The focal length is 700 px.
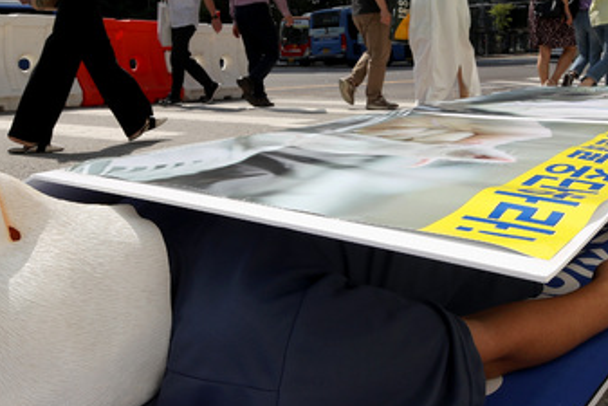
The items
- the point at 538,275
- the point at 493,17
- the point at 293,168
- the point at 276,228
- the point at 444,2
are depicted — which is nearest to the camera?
the point at 538,275

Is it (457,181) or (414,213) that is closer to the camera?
(414,213)

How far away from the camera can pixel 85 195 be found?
139 centimetres

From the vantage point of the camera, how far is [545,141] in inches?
80.6

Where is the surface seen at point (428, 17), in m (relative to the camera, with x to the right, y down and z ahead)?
(1.07, -1.61, 6.00)

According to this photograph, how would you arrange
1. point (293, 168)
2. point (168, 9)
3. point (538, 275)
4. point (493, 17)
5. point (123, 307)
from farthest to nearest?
point (493, 17), point (168, 9), point (293, 168), point (123, 307), point (538, 275)

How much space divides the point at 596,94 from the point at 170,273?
2.72m

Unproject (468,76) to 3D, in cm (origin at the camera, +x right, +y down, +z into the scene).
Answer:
(143, -111, 614)

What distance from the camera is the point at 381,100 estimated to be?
7.12m

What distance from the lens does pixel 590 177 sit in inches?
61.2

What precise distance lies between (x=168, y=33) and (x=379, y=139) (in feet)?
22.8

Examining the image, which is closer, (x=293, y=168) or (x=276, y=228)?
(x=276, y=228)

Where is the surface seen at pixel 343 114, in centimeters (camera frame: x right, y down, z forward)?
(38, -88, 686)

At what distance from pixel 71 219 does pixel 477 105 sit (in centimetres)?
226

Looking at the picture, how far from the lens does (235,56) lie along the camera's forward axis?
10.3 meters

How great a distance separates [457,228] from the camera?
110cm

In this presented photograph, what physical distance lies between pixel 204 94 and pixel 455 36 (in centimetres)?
380

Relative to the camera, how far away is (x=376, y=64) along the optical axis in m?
7.03

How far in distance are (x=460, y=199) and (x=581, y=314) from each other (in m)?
0.44

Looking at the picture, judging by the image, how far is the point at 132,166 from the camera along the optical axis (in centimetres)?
152

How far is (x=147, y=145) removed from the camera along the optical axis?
4.78 meters

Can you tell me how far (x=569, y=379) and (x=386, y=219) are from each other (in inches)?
21.8

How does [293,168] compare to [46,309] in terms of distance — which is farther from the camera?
[293,168]
